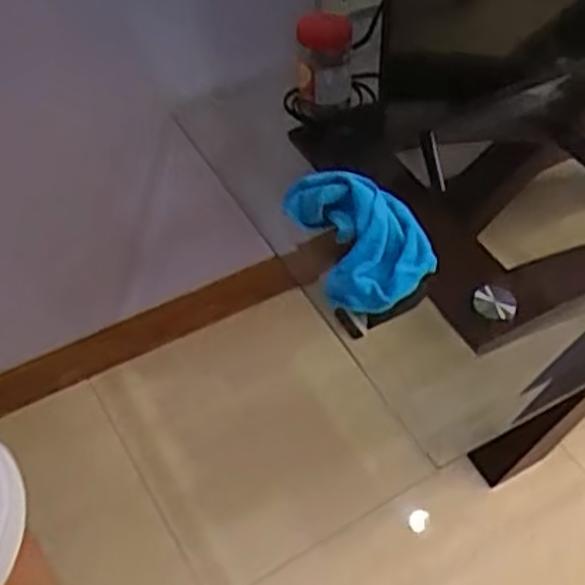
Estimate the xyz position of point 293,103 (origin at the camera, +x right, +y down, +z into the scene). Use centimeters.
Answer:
(0.2, -24.3, 107.6)

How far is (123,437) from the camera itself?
1.31 meters

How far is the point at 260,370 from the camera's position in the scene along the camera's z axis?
1391 millimetres

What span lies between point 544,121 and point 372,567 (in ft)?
2.32

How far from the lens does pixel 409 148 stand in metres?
1.12

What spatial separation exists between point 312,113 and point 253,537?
63.1 cm

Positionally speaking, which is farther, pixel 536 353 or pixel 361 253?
pixel 536 353

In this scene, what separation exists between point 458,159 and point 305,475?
1.802 feet

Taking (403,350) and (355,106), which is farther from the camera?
(403,350)

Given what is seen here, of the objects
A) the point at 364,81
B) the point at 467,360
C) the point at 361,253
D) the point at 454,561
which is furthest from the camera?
the point at 467,360

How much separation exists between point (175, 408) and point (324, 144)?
502 millimetres

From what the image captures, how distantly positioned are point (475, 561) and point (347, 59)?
28.85 inches

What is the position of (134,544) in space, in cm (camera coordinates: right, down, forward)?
(-22.8, 36.7, 122.4)

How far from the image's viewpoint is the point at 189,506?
1252 mm

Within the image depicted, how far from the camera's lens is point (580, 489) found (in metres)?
1.26

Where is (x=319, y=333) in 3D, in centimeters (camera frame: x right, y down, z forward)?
(4.6, 6.9, 140.8)

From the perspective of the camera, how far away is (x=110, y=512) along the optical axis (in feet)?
4.09

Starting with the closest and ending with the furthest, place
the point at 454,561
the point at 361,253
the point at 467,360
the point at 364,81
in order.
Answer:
the point at 361,253
the point at 364,81
the point at 454,561
the point at 467,360

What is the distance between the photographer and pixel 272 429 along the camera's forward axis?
1351 millimetres

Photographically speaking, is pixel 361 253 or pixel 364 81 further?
pixel 364 81

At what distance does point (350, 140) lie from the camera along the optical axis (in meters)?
1.10

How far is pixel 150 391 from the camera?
1.34 meters

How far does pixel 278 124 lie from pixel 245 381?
0.47 m
